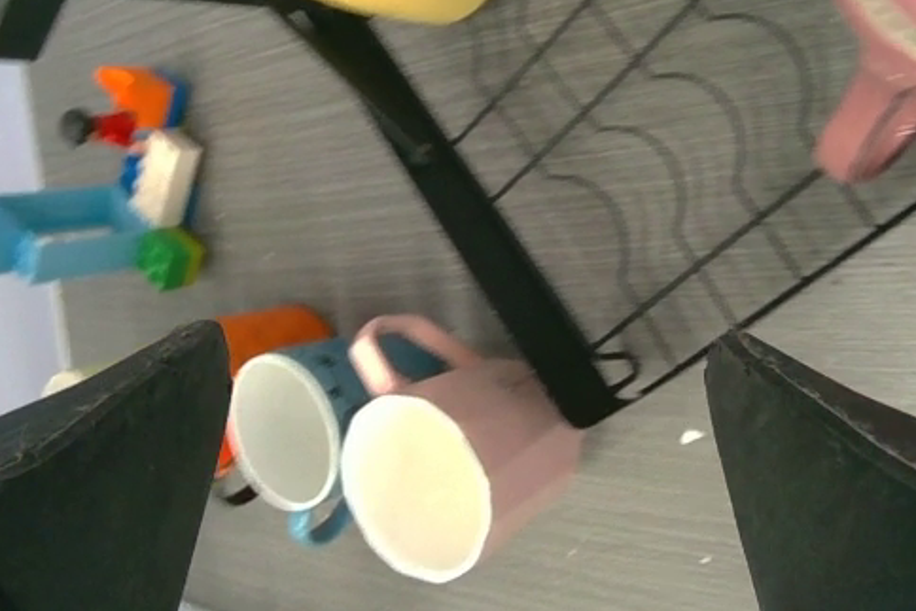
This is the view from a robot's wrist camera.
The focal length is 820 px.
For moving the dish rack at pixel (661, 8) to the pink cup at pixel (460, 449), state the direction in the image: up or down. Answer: Down.
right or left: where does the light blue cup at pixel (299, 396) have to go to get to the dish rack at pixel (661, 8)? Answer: Right.
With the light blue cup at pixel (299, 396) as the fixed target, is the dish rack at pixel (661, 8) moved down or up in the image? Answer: Down.
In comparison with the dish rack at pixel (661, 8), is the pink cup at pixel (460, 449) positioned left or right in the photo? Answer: Left.
